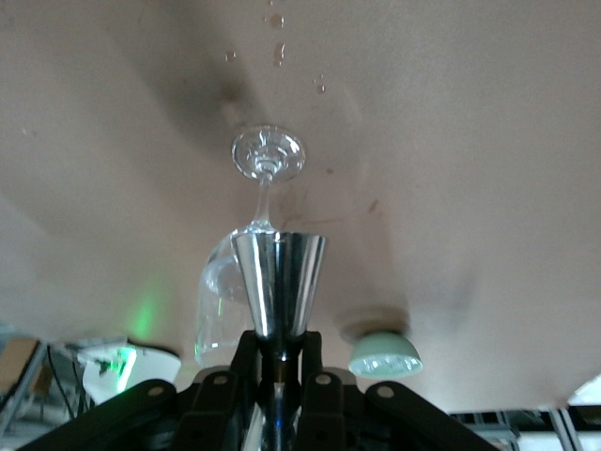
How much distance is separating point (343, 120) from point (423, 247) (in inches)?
8.78

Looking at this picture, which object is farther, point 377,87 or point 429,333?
point 429,333

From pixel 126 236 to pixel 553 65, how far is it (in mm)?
472

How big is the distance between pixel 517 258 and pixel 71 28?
53.4 centimetres

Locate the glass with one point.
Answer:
(267, 160)

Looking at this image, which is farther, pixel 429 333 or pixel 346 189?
pixel 429 333

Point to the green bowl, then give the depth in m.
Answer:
[384, 352], 0.633 m

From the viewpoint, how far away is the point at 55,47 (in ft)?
0.884

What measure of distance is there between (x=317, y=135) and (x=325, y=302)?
1.090 ft

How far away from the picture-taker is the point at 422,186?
0.378 meters

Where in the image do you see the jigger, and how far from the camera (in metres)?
[279,282], 0.141 metres

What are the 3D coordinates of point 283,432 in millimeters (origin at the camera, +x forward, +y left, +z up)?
(136, 8, -76)

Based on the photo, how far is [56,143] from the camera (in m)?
0.342

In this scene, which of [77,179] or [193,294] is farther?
[193,294]

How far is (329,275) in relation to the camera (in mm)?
526

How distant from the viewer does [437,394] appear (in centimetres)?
103.8

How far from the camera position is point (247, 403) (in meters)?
0.130

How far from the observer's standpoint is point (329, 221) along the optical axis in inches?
16.80

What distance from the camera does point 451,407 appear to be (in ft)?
3.844

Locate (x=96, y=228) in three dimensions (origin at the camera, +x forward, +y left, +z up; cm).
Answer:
(44.7, 25.6, 0.1)
